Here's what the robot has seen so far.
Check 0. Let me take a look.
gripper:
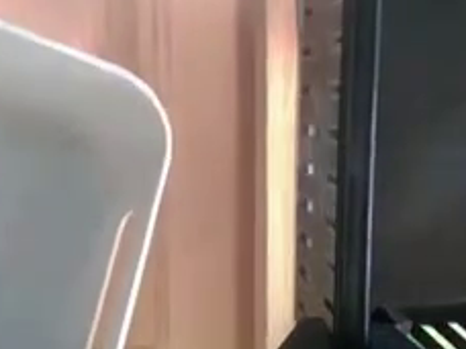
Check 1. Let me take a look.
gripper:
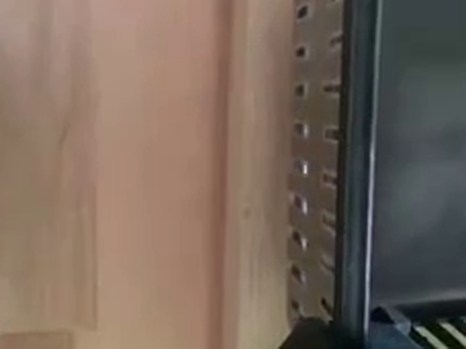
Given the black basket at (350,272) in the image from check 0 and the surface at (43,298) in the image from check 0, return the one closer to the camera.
The black basket at (350,272) in the image from check 0
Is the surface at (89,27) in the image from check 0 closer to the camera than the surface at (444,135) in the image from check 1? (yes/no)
No
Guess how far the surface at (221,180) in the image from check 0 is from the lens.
33.1cm
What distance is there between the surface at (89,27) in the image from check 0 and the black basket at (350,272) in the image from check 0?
25.1cm
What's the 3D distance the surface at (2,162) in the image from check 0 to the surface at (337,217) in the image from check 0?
22.6cm
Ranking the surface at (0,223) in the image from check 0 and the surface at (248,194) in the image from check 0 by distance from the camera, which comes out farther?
The surface at (248,194) in the image from check 0
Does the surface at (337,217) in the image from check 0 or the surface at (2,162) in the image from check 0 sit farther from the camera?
The surface at (2,162) in the image from check 0
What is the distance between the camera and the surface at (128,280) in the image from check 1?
20.2cm
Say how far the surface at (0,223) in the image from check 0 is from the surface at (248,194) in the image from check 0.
11.7cm
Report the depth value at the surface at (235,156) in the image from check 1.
21.2cm
